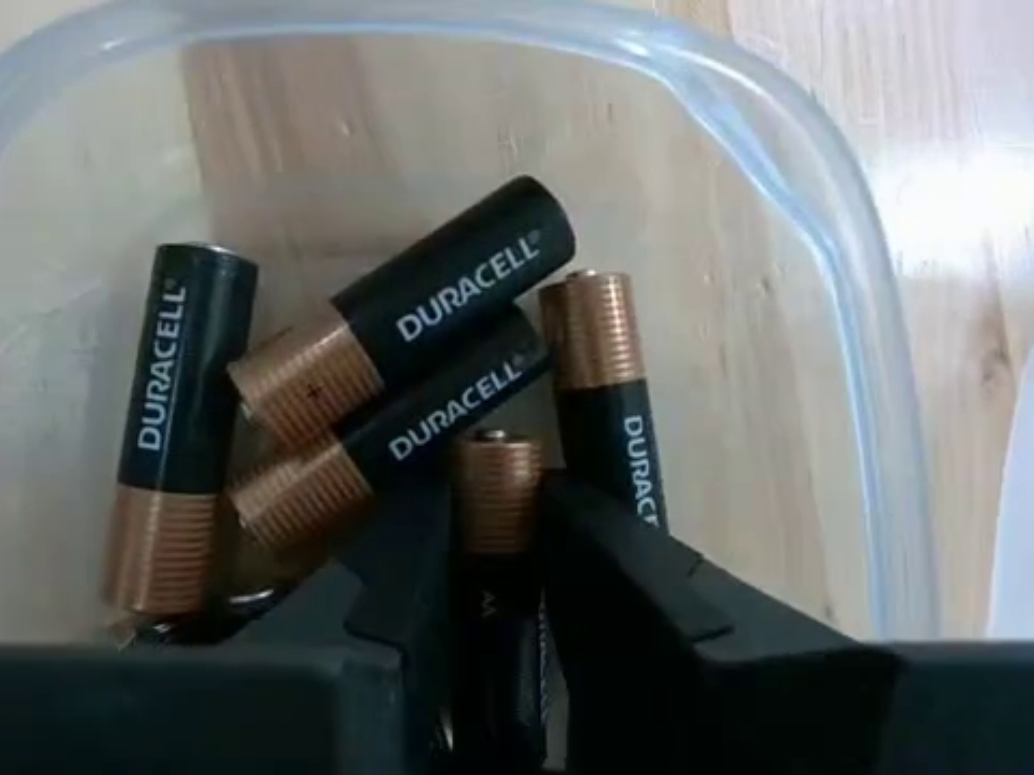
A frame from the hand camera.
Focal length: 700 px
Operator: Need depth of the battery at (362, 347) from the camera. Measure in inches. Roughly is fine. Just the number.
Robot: 4
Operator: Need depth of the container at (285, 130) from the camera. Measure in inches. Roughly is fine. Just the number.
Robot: 4
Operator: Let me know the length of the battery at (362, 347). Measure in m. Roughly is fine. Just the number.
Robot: 0.05
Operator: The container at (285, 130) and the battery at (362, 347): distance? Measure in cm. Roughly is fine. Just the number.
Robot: 4
